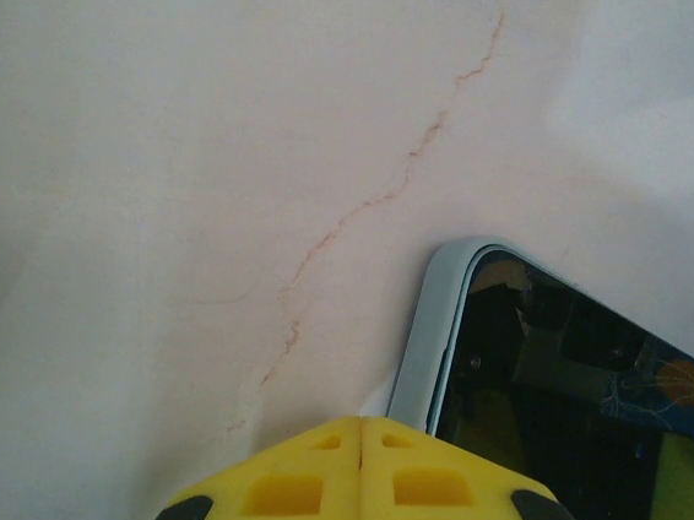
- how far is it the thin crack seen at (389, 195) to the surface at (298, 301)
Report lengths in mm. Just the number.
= 33
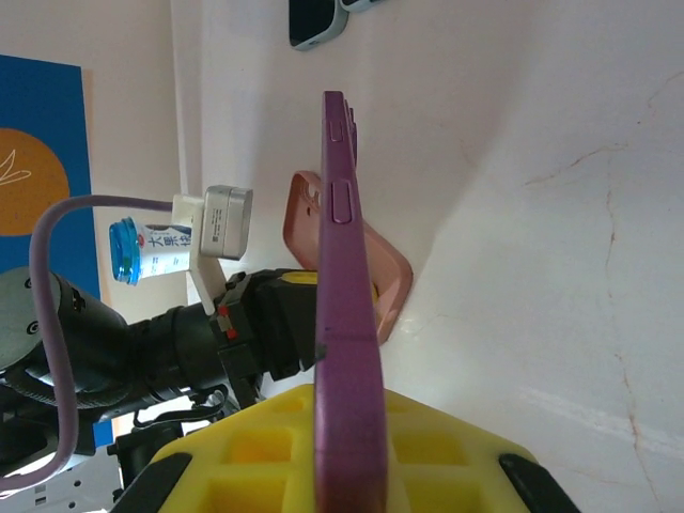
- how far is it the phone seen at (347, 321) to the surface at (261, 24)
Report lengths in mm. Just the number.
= 423
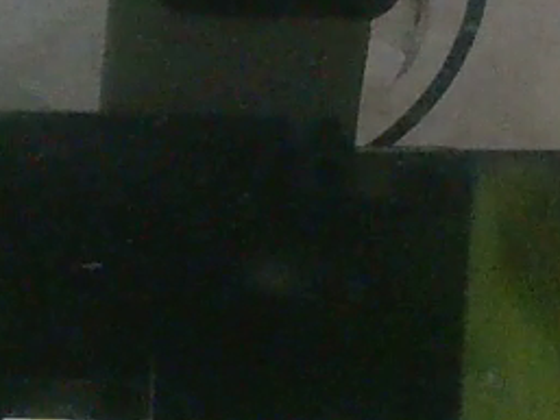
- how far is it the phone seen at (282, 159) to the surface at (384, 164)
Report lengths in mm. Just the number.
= 9
